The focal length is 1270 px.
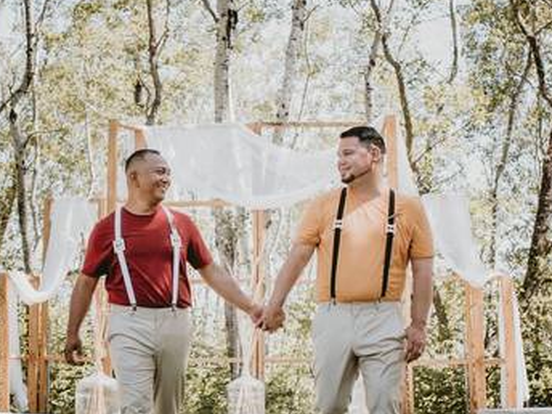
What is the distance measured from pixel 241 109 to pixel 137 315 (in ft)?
100

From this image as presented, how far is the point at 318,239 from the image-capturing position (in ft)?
22.2

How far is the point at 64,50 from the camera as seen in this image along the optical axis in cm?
2988

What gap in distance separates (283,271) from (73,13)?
19.6 metres

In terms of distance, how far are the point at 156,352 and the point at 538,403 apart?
9.05 metres

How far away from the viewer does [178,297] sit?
670 cm

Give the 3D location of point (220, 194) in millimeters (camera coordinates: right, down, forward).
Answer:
(-528, -115, 12075)

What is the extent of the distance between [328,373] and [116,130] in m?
5.99

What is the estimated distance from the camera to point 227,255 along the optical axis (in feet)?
71.5

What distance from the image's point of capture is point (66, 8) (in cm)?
2718

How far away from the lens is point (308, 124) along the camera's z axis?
42.6 feet

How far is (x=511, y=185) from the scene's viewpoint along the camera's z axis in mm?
34947

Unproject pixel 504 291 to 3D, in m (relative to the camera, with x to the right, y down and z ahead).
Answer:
(2.31, 0.85, 12.99)

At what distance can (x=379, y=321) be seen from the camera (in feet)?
21.6

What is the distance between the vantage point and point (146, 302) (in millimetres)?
6613

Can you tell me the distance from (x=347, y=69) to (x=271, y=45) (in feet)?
8.12

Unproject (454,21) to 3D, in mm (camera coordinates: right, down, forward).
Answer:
(3506, -3641, 25076)

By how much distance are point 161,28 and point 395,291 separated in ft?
73.5
